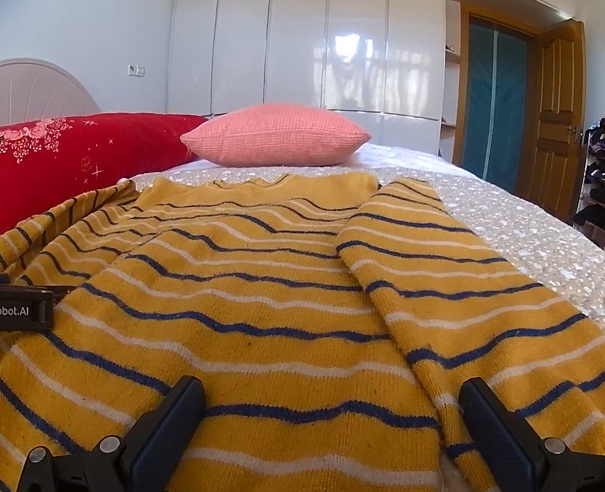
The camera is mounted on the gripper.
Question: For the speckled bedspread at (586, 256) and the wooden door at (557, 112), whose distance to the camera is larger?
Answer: the wooden door

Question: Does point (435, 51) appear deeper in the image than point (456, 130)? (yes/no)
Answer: no

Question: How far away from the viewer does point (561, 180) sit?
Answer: 2.06 m

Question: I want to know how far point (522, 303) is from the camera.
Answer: 0.15 m

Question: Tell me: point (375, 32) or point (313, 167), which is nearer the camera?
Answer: point (313, 167)

